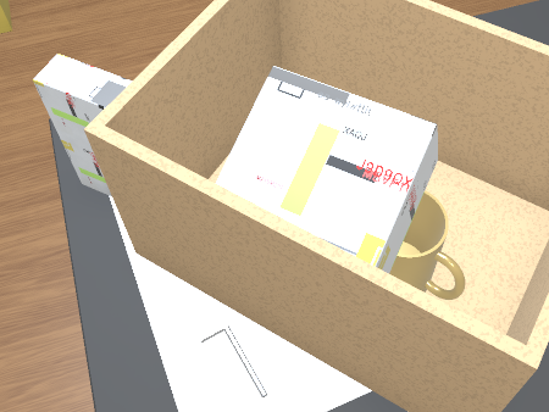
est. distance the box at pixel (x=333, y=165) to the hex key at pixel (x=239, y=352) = 0.243 m
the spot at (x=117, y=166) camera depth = 0.598 m
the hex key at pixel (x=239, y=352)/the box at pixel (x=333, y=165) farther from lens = the hex key
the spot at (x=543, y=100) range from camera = 0.651 m
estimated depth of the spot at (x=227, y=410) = 0.668 m
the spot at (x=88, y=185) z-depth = 0.810 m
